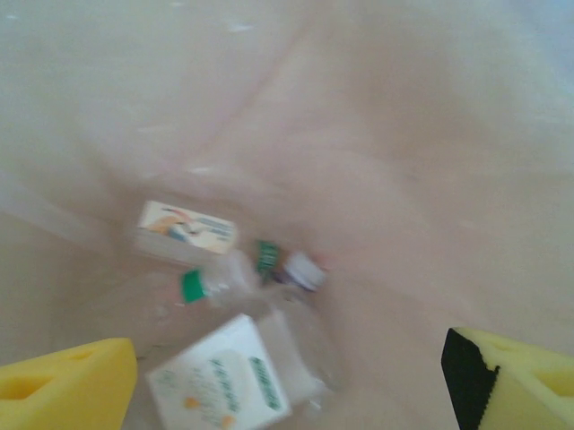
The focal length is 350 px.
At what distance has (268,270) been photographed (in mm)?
258

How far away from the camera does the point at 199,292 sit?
24.7cm

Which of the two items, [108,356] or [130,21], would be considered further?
[130,21]

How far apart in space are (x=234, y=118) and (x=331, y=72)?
6.7 centimetres

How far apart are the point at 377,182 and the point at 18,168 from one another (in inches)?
6.48

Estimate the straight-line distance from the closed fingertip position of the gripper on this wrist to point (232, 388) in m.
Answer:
0.11

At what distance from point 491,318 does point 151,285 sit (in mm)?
214

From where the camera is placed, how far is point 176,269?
260 mm

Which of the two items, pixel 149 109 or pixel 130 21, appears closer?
pixel 130 21

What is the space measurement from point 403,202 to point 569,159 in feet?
0.21

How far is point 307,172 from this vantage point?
0.20 meters

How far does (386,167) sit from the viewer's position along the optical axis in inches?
5.83

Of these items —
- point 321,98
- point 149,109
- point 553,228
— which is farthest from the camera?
point 149,109

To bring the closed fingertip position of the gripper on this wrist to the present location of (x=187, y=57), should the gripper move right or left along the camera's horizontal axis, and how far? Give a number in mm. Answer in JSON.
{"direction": "left", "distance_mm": 39}

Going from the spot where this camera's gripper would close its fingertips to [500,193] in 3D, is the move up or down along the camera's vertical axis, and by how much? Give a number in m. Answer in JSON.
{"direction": "up", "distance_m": 0.042}

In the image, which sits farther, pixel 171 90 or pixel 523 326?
pixel 171 90

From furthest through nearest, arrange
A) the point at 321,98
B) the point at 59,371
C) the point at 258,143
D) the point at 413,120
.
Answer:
the point at 258,143 → the point at 321,98 → the point at 413,120 → the point at 59,371

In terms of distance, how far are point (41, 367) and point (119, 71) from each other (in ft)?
0.39

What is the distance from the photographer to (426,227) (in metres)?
0.14

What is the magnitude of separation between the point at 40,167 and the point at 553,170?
0.665 feet

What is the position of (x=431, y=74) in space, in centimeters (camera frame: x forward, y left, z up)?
(10.6, -4.5, 4.3)

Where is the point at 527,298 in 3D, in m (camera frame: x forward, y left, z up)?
(0.109, -0.076, -0.026)

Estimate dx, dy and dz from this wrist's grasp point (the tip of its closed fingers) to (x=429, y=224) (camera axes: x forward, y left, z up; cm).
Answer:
(4.8, -5.8, 3.1)

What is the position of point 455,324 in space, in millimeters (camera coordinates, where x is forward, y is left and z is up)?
(140, -69, -43)

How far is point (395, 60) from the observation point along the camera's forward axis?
111mm

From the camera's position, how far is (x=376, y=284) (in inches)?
7.02

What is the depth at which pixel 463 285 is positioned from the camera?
13.0 centimetres
